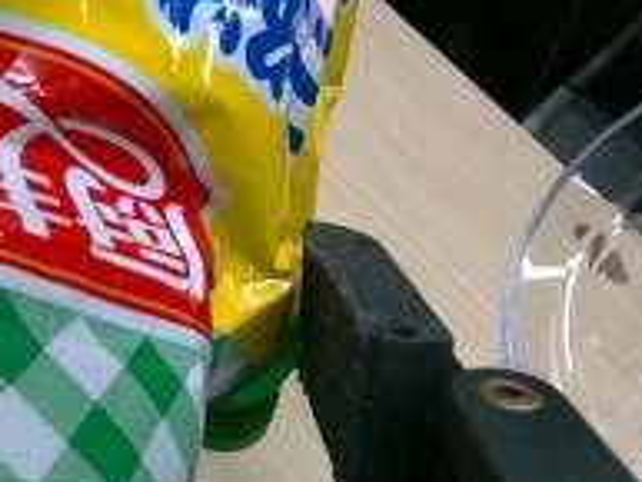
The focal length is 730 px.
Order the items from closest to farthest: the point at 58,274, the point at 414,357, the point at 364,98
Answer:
the point at 58,274, the point at 414,357, the point at 364,98

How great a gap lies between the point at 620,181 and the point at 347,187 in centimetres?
22.9

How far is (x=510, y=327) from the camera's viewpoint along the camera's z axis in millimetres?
138

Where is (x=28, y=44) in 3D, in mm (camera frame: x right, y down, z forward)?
(-27, -18, 63)

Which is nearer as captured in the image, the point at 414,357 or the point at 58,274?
the point at 58,274

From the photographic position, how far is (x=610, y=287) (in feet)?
0.472

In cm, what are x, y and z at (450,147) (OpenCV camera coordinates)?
(7.7, -5.8, 47.5)

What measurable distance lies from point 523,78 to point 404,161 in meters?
1.605

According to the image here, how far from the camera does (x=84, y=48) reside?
67 millimetres

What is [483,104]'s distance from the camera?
1.842 feet

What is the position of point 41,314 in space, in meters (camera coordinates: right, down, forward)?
(-0.024, 0.006, 0.059)

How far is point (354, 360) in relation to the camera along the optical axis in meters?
0.085

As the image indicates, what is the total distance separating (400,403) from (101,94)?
46mm

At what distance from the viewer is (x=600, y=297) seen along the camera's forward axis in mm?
143

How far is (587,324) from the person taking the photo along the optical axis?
0.464 feet

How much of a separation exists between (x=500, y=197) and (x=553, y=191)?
32.9cm

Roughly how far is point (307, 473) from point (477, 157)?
302mm

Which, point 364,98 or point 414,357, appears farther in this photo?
point 364,98

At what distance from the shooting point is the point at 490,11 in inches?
75.31

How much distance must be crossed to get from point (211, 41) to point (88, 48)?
0.015 meters

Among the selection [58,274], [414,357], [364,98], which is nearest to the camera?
[58,274]

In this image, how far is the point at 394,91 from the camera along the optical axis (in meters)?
0.487
